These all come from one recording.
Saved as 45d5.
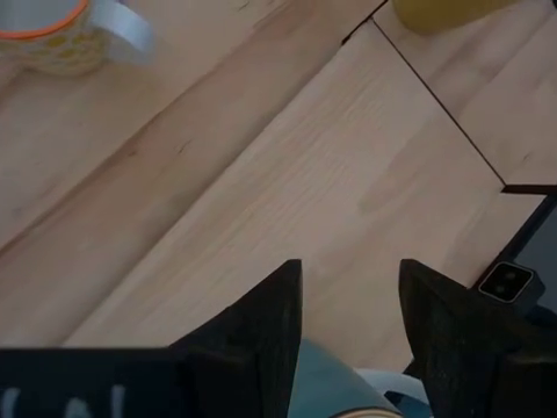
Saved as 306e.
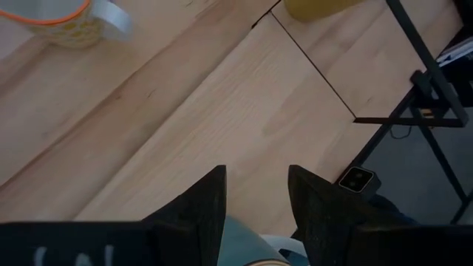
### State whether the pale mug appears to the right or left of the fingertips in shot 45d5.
left

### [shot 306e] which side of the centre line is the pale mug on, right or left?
left

